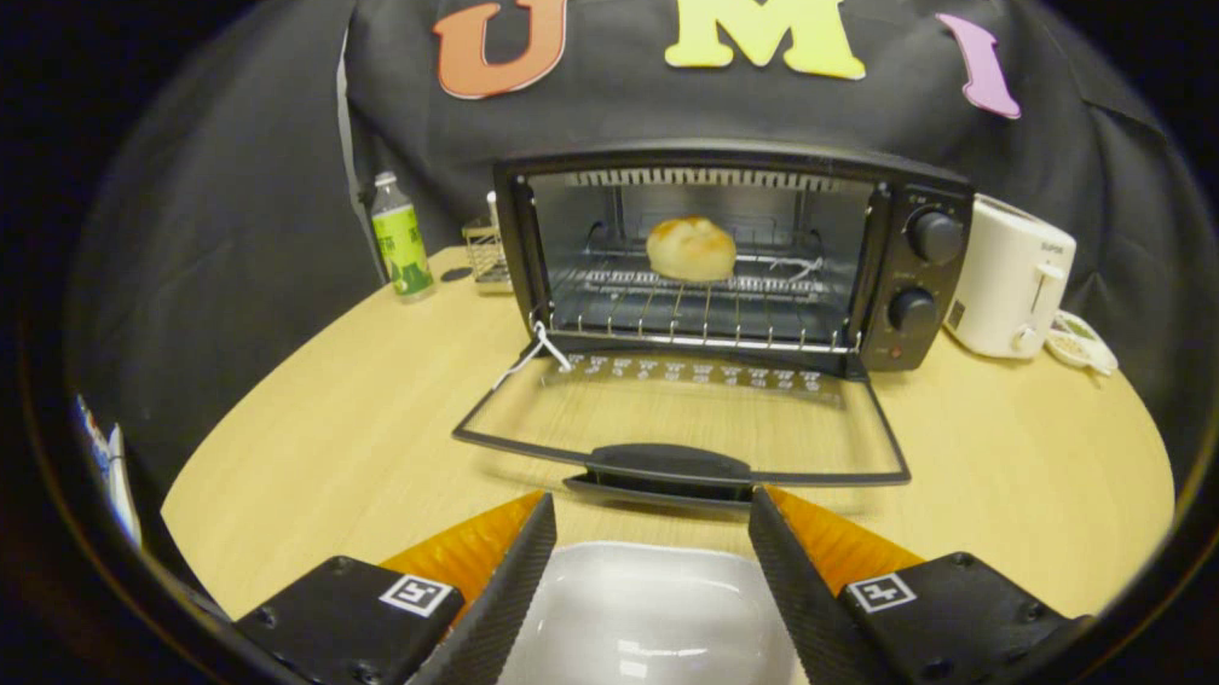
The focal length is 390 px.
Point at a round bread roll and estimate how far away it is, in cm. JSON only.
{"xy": [691, 248], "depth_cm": 27.8}
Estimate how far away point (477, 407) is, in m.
0.256
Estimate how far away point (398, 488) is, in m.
0.187
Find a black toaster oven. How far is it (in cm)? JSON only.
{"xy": [908, 255], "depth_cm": 20.9}
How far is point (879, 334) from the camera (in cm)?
24.9
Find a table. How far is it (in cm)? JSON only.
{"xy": [328, 436], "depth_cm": 21.8}
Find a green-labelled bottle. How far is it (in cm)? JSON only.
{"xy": [400, 237], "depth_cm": 39.5}
